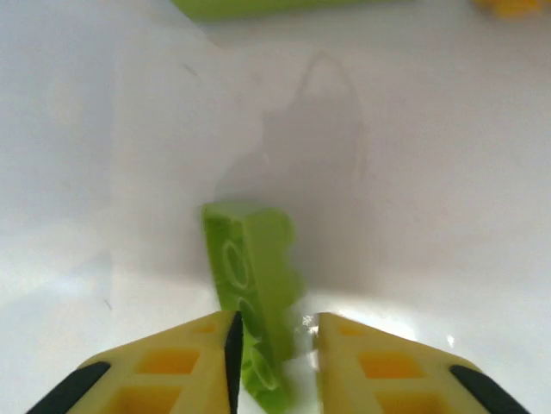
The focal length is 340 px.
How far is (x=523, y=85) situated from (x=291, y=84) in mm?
64

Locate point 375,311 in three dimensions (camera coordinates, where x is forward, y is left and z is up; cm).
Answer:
(11.1, -3.3, -3.4)

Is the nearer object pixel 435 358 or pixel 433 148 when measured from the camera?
pixel 435 358

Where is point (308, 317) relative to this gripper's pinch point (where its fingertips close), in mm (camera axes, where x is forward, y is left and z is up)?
(19, -10, -3)

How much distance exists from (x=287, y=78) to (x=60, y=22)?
2.77 inches

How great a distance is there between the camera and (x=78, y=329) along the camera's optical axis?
0.12 meters

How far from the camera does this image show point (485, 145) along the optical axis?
97 millimetres

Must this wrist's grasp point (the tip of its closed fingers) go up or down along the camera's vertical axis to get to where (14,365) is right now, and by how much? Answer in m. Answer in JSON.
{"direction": "down", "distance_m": 0.027}

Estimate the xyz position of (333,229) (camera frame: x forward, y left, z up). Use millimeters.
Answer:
(106, -19, -7)

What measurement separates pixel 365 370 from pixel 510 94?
0.276 ft

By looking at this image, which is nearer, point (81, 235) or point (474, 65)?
point (474, 65)

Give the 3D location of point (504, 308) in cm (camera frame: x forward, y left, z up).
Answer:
(10.6, -7.3, -3.2)

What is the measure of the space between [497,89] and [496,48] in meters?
0.01

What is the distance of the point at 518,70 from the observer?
0.09 metres

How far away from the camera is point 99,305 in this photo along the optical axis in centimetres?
11.9

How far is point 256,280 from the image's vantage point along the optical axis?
8.7 cm

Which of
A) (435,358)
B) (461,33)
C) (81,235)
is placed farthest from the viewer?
(81,235)

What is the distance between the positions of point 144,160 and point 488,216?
10.7 centimetres

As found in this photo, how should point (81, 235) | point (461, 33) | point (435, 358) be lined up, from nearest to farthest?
point (435, 358), point (461, 33), point (81, 235)

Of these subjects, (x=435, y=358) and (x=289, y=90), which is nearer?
(x=435, y=358)

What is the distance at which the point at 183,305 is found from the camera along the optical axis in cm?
11.6

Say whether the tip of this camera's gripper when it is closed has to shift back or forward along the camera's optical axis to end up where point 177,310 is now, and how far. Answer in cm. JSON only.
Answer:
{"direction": "forward", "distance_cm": 2.3}

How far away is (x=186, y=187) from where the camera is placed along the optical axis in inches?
4.23

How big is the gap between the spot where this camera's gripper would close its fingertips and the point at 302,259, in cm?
2.4

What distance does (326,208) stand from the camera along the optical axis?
10.5 cm

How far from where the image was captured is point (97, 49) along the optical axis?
0.10 metres
